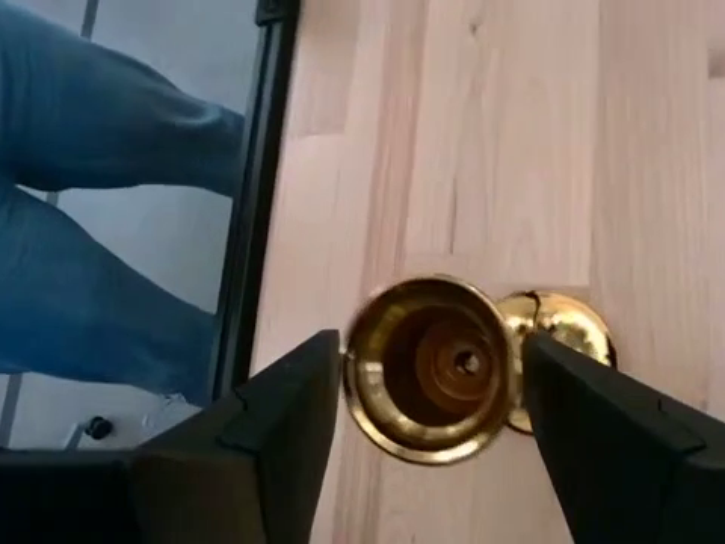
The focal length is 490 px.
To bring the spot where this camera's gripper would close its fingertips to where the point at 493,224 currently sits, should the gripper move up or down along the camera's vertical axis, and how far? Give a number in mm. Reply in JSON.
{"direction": "up", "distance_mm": 42}

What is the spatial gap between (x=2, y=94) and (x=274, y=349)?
492 millimetres

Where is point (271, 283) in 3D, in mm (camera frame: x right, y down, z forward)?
(-55, 7, 304)

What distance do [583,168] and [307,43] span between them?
19.9 cm

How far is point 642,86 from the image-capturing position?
22.3 centimetres

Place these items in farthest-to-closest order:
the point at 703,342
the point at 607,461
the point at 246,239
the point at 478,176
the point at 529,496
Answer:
the point at 246,239, the point at 478,176, the point at 529,496, the point at 703,342, the point at 607,461

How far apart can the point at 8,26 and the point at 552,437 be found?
709mm

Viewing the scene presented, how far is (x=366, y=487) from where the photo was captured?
25.3cm

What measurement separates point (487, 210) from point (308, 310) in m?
0.116

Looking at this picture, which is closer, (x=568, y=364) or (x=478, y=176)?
(x=568, y=364)

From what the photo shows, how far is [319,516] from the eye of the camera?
26.2 centimetres

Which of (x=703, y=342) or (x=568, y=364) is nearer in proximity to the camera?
(x=568, y=364)

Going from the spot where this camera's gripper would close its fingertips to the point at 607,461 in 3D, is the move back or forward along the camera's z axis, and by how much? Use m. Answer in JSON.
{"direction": "back", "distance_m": 0.038}

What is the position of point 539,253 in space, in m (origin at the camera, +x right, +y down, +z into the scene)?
(0.086, -0.009, 0.232)

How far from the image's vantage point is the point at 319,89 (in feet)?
1.025

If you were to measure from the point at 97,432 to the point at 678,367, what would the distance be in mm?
1585

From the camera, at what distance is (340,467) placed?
26.2cm

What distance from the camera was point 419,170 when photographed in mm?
270

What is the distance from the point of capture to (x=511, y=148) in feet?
0.812

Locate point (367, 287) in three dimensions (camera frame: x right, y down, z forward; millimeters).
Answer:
(3, 9, 272)

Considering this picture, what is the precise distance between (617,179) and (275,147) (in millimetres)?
205

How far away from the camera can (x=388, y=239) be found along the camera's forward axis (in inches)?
10.68

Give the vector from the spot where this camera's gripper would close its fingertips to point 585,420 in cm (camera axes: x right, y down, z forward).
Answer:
(1.9, 0.6, -3.1)

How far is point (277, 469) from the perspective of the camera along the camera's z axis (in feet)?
0.215

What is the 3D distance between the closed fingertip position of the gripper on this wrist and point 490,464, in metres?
0.145

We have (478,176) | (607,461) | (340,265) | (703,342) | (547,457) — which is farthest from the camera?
(340,265)

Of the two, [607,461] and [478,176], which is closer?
[607,461]
